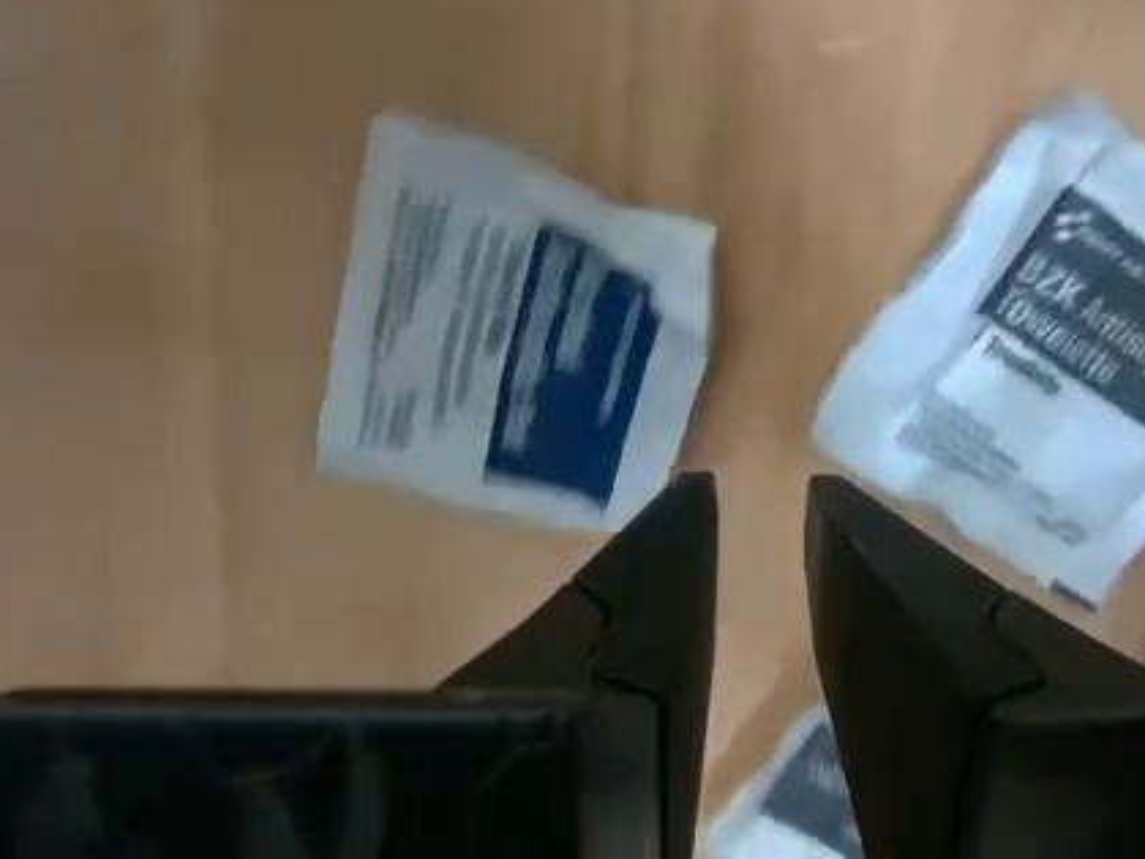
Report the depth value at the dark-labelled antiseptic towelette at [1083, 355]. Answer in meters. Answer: ~0.119 meters
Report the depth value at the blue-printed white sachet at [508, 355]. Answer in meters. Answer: ~0.116 meters
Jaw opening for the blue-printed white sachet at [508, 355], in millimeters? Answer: ~48 millimeters
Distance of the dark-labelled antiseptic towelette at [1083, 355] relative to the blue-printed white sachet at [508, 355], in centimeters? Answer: ~7.7 centimeters
